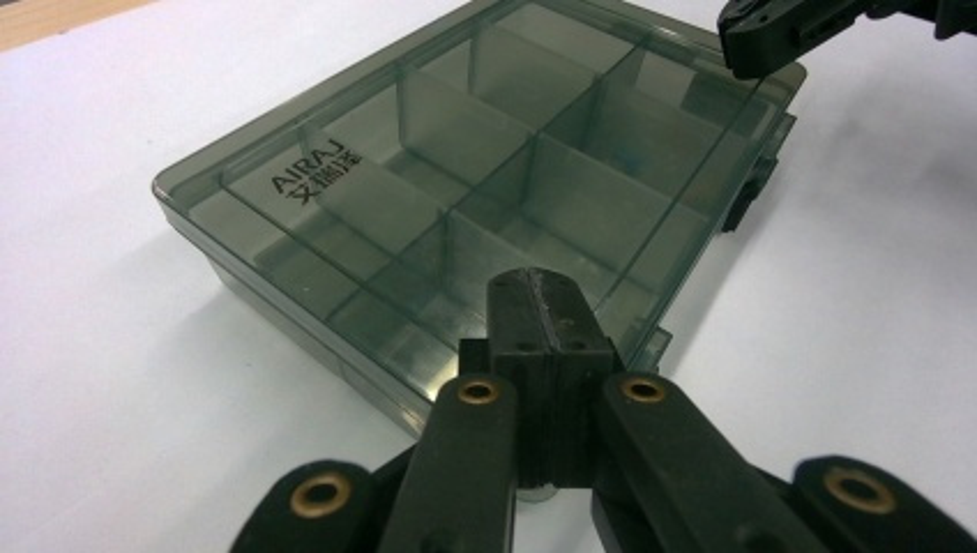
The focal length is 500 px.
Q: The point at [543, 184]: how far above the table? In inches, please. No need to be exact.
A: 1
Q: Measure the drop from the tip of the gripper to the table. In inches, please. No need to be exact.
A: 2
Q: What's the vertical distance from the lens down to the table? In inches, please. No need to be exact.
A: 6
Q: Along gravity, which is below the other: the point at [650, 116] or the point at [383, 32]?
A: point at [383, 32]
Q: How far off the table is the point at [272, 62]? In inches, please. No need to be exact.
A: 0
